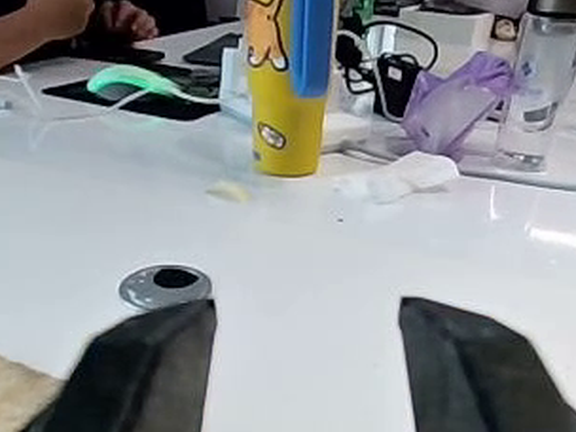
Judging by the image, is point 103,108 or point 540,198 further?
point 103,108

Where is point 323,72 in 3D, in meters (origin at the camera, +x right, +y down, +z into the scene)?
(0.030, -0.119, 0.508)

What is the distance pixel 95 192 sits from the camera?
0.518m

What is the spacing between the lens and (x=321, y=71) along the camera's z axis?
1.661 ft

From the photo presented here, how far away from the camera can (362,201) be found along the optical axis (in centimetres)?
53.9

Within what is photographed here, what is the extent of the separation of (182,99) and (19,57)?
31.0 cm

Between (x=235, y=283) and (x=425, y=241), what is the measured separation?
0.551 ft

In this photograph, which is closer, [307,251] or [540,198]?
[307,251]

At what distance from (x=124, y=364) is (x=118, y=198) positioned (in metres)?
0.458

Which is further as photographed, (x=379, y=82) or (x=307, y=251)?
(x=379, y=82)

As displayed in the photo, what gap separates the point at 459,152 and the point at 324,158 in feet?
0.506

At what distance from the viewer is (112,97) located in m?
0.807

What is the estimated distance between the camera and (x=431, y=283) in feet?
1.309

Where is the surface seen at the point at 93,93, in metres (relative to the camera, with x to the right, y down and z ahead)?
(-0.267, -0.165, 0.824)

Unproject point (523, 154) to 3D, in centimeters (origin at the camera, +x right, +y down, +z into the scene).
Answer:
(25.9, -6.6, 64.7)

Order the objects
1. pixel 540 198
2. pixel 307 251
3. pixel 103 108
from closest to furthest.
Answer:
pixel 307 251, pixel 540 198, pixel 103 108

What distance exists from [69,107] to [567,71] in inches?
23.05

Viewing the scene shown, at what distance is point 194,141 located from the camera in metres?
0.674

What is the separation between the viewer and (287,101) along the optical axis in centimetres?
55.5

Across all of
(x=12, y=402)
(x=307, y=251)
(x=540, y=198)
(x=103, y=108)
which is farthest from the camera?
(x=103, y=108)

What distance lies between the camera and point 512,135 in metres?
0.646

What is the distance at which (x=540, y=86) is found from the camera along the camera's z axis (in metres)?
0.616

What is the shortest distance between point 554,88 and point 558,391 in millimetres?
620
